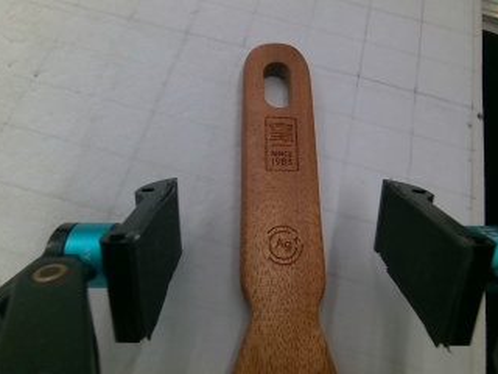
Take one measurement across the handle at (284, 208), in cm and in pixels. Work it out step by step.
True span ≈ 2.5 cm
Edge pixels: (241, 208), (319, 208)
Apparent span = 319 - 241 = 78 px
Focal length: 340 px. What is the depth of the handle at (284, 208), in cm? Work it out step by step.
Depth = focal length × true span / apparent span = 340 × 2.5 / 78 = 10.9 cm
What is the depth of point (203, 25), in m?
0.14
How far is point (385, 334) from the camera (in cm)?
10.3
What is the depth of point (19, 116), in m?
0.12
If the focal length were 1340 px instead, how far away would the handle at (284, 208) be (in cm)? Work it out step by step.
Depth = focal length × true span / apparent span = 1340 × 2.5 / 78 = 42.9 cm
